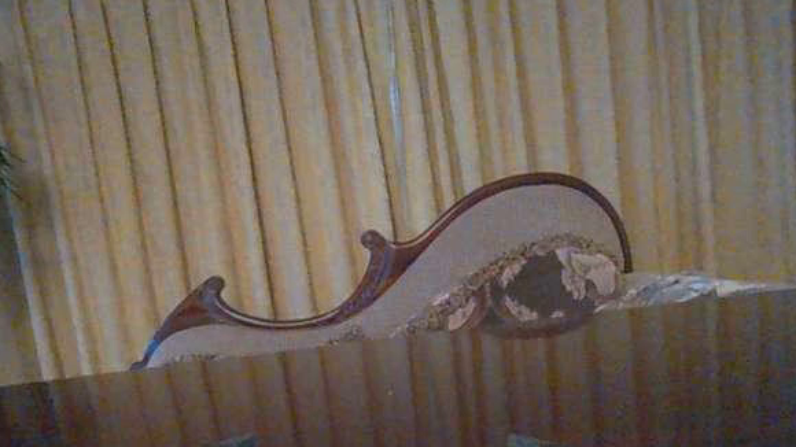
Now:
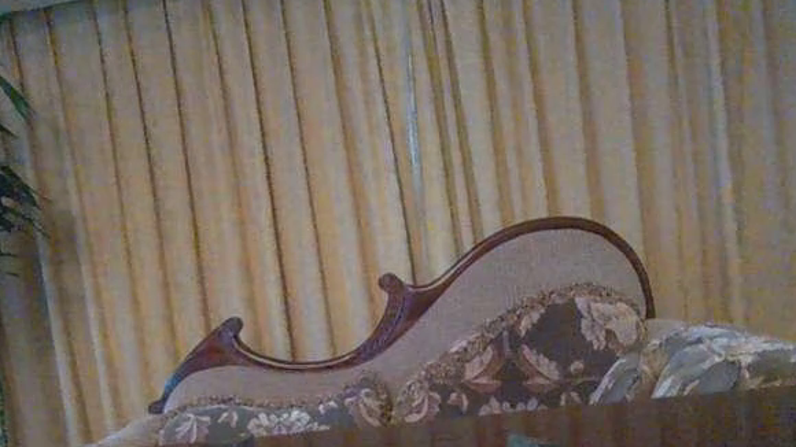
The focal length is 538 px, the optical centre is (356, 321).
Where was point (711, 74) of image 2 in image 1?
[689, 33]
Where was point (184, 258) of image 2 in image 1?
[162, 220]
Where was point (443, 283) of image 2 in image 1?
[426, 239]
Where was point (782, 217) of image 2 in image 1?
[754, 177]
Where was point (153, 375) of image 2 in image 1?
[132, 336]
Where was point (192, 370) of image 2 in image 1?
[173, 331]
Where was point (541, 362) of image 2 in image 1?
[522, 313]
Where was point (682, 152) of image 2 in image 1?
[660, 112]
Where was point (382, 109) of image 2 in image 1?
[362, 66]
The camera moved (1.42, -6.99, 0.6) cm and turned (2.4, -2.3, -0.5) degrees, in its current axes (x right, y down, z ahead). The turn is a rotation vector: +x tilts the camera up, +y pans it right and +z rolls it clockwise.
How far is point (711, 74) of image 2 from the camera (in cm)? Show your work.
In image 1: (689, 33)
Lens distortion: small
Corrected for the turn = (689, 33) rotated by (-2.4, 2.3, 0.5) degrees = (715, 57)
Parallax in y = 57 - 74 = -17 px
Pixels from centre = 57 - 321 = -264 px
Depth = (focal length * move down - pixels from centre * move ahead) / parallax = (538 * (-6.99) - (-264) * 0.6) / (-17) = (-3760.62 - (-158.4)) / (-17) = -3602.22 / (-17) = 211.9 cm
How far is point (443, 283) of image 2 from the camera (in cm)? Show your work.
In image 1: (426, 239)
Lens distortion: small
Corrected for the turn = (426, 239) rotated by (-2.4, 2.3, 0.5) degrees = (448, 262)
Parallax in y = 262 - 283 = -21 px
Pixels from centre = 262 - 321 = -59 px
Depth = (focal length * move down - pixels from centre * move ahead) / parallax = (538 * (-6.99) - (-59) * 0.6) / (-21) = (-3760.62 - (-35.4)) / (-21) = -3725.22 / (-21) = 177.4 cm
